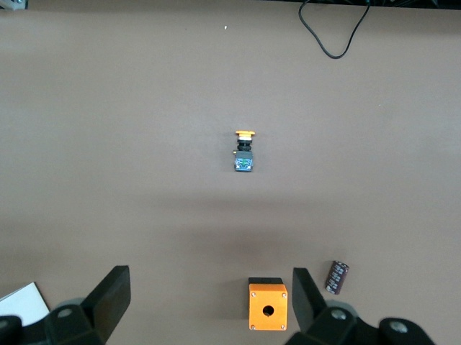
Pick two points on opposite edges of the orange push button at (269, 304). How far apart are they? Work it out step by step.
Actual size ≈ 7.4 cm
Opposite edges: (248, 304), (287, 304)
Size in pixels = 287 - 248 = 39 px
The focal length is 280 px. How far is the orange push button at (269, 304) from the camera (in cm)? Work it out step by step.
Distance from the camera = focal length · actual size / size in pixels = 280 · 7.4 / 39 = 53.1 cm
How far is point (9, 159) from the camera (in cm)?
57.5
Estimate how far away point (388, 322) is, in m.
0.099
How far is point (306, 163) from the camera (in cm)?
57.6
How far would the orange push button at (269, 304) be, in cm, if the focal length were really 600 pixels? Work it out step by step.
Distance from the camera = focal length · actual size / size in pixels = 600 · 7.4 / 39 = 113.8 cm
